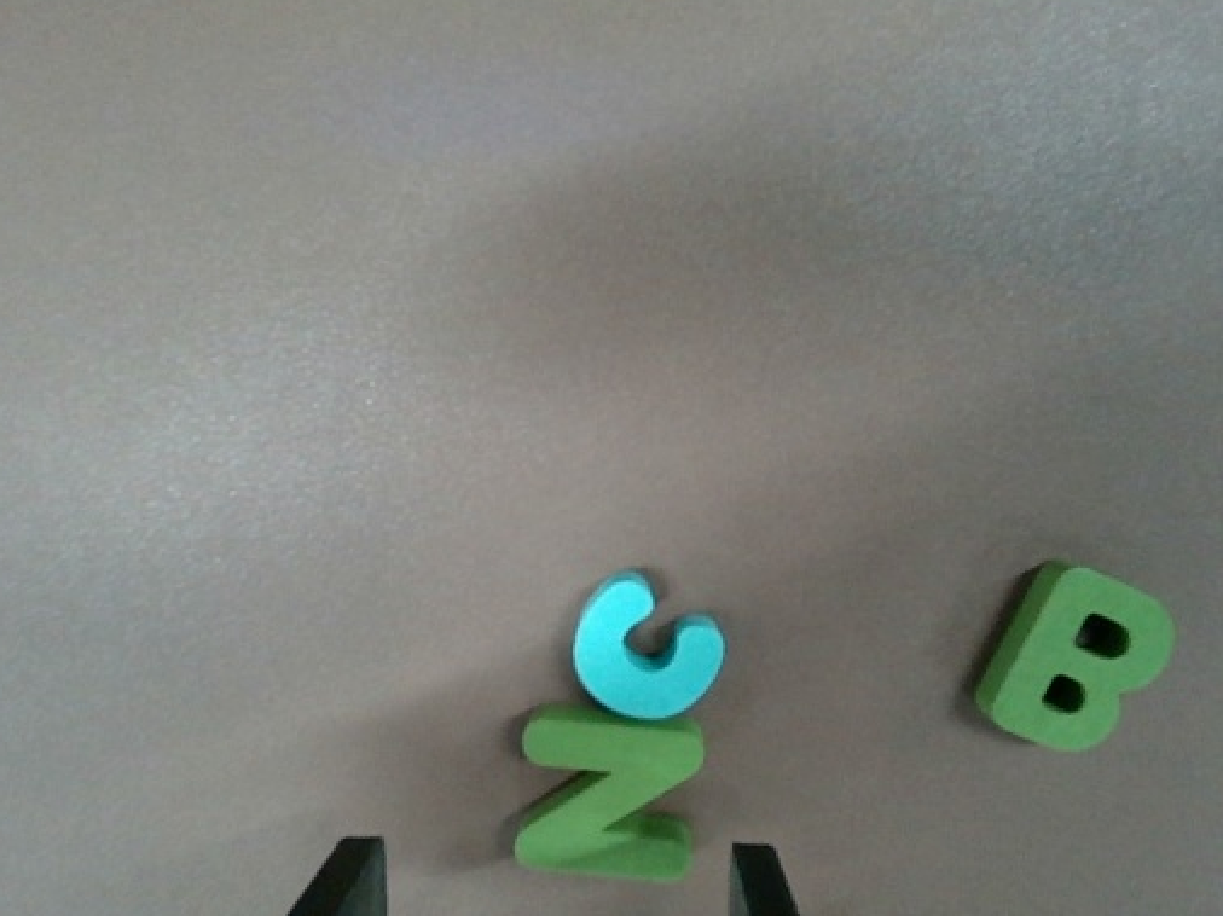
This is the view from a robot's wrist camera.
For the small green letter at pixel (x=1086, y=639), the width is 0.024 m.
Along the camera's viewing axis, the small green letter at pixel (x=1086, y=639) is 0.166 m out.
